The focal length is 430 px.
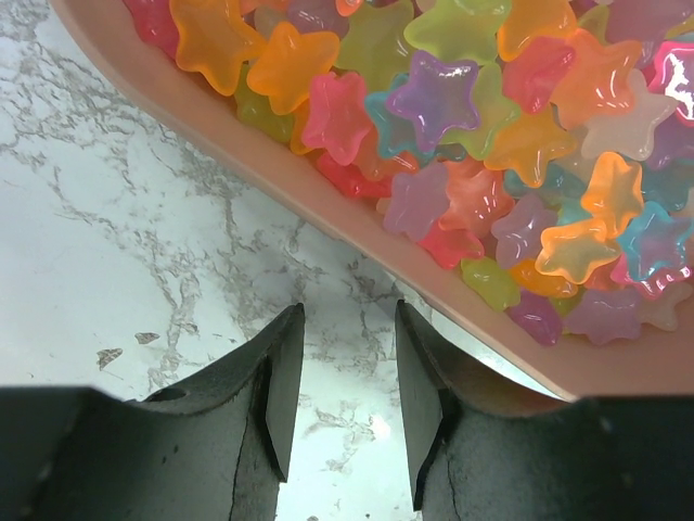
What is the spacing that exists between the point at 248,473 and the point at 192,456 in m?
0.02

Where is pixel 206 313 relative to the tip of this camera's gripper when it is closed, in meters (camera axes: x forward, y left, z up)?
(0.005, 0.052, 0.000)

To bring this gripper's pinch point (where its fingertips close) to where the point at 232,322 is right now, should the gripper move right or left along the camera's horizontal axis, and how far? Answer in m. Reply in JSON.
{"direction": "left", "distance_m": 0.043}

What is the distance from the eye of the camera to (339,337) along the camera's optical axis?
0.16 metres

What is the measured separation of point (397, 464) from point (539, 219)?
0.13 m

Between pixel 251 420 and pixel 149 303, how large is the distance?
100 mm

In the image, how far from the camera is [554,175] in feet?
0.36

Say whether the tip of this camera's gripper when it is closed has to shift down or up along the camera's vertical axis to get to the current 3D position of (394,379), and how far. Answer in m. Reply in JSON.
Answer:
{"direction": "down", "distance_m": 0.027}

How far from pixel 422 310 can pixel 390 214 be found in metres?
0.05

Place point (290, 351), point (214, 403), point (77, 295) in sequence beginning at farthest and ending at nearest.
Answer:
point (77, 295)
point (290, 351)
point (214, 403)

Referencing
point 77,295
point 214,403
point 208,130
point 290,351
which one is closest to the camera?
point 214,403

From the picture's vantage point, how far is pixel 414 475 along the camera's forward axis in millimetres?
102

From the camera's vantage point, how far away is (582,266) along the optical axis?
4.52 inches

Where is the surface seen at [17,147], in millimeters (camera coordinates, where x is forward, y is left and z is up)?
(128, 103, 35)

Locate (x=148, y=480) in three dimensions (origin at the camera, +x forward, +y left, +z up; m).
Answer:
(0.043, 0.021, -0.023)

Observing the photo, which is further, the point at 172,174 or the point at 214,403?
the point at 172,174

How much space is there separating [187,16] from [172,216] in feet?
0.21

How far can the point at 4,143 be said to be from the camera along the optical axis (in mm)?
128

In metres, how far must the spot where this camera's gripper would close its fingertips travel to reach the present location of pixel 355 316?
0.005

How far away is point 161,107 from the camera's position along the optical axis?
88 millimetres

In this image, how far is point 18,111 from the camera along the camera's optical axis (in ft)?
0.41

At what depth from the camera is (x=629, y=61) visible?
0.10 meters

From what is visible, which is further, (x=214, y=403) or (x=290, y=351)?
(x=290, y=351)

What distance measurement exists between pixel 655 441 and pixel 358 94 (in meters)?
0.09

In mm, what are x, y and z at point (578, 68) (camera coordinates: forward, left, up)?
(97, -52, 45)

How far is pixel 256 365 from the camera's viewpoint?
0.296ft
